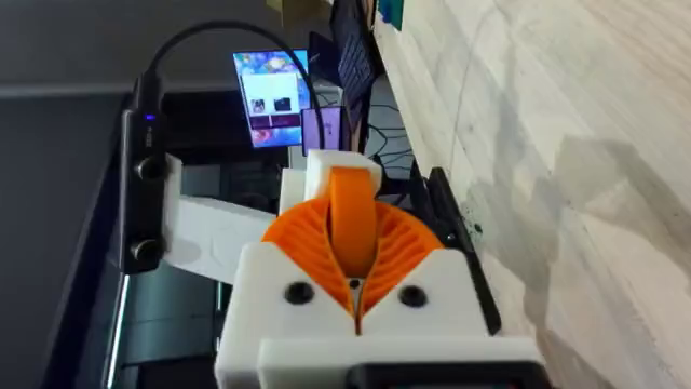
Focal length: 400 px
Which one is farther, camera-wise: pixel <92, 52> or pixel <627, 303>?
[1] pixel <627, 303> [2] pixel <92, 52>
2
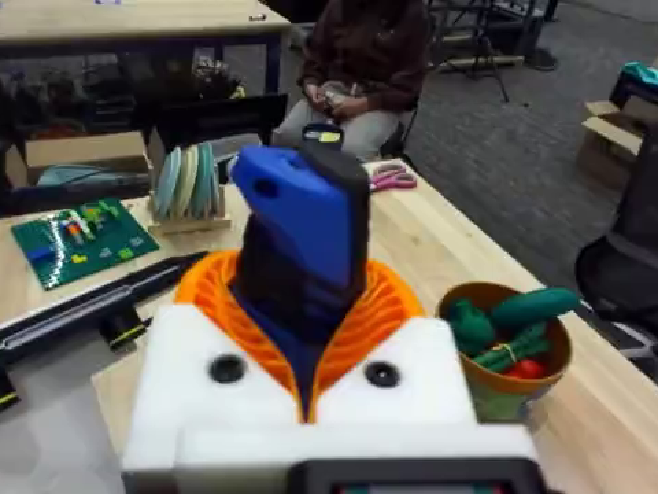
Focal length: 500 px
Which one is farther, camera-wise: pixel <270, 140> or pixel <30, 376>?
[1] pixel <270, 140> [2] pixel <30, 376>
1
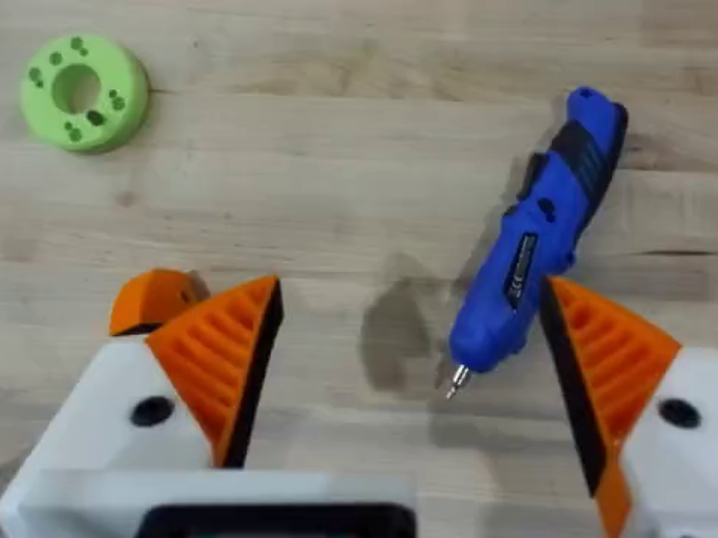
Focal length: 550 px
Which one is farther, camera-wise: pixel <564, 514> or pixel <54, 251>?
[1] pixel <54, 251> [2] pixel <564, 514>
1
